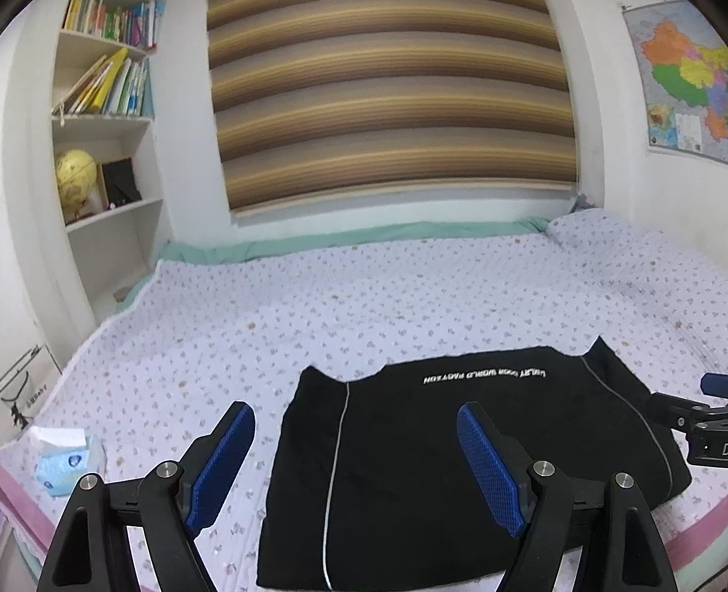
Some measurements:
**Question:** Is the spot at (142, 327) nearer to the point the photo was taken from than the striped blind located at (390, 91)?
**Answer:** yes

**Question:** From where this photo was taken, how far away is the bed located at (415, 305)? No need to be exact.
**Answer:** approx. 29 inches

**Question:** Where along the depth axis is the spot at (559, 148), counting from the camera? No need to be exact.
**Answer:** approx. 38 inches

